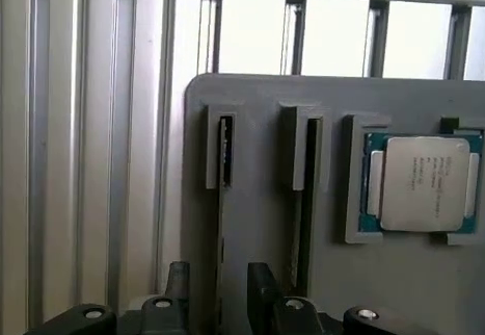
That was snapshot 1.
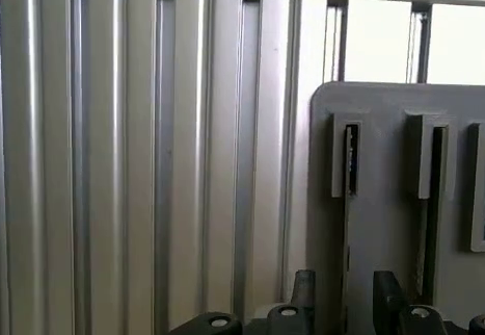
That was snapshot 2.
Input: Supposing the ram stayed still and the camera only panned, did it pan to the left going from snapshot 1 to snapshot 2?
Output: Yes
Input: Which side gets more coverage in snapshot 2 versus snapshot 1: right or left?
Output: Left
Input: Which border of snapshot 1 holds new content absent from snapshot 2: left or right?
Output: Right
